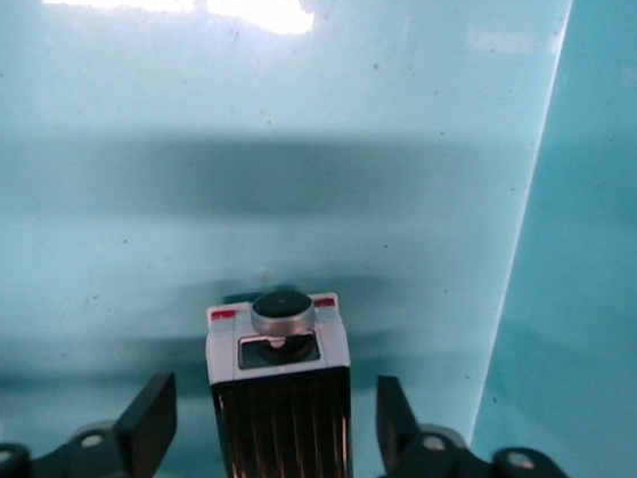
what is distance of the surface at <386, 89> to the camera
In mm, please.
About 165 millimeters.
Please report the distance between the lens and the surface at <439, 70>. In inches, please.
About 6.5 inches.
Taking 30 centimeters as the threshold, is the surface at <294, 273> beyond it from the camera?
no
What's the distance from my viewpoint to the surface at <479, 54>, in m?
It's 0.166 meters away.
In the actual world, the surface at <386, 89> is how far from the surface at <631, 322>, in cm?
11.3 centimeters
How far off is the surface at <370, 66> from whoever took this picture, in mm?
161 millimeters.
